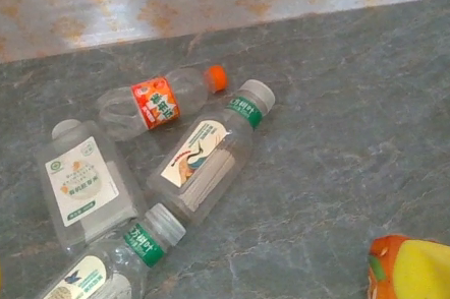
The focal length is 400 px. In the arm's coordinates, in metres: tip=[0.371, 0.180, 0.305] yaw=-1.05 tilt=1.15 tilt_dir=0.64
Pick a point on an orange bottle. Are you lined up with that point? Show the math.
Orange bottle: pixel (382, 276)
Where the gripper would land, going straight down: below the picture
Error right in the picture ≈ 0.076 m
Error up in the picture ≈ 0.054 m
Picture right, in the arm's axes = (cos(yaw), sin(yaw)) = (cos(-1.05), sin(-1.05)) = (0.498, -0.867)
Picture up, in the arm's axes = (-sin(yaw), cos(yaw)) = (0.867, 0.498)
Move = error right * picture right + error up * picture up = 0.076 * (0.498, -0.867) + 0.054 * (0.867, 0.498) = (0.085, -0.039) m
Goal = tip + move = (0.371, 0.180) + (0.085, -0.039) = (0.456, 0.141) m
Distance to move = sqrt(0.085^2 + (-0.039)^2) = 0.094 m
Lined up (within 0.02 m)? 0.094 >= 0.02, so no
